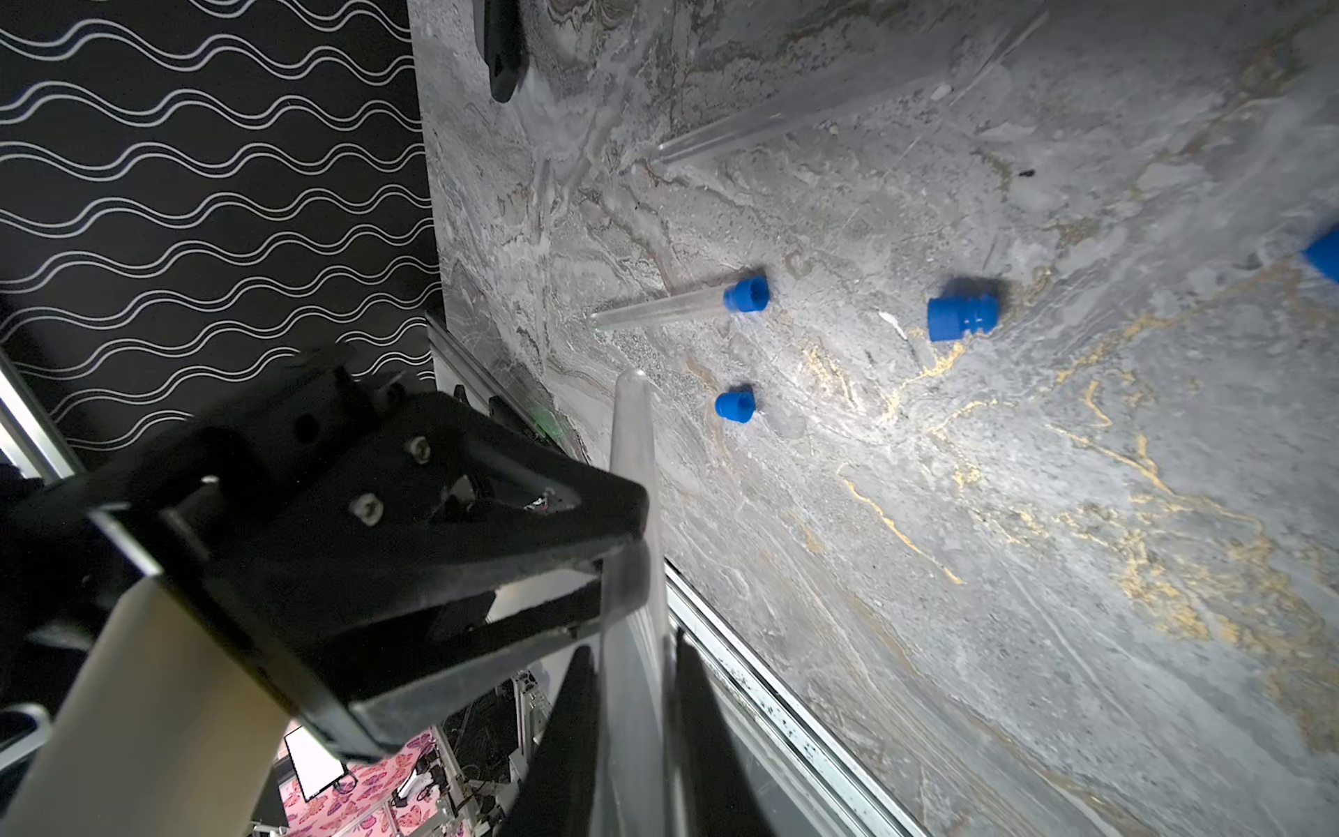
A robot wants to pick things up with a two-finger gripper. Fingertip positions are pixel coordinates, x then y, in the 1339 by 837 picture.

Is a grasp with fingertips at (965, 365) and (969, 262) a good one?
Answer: Yes

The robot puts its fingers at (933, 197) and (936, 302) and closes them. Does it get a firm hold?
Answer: No

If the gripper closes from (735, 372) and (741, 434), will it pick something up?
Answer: Yes

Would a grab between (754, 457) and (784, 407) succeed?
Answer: No

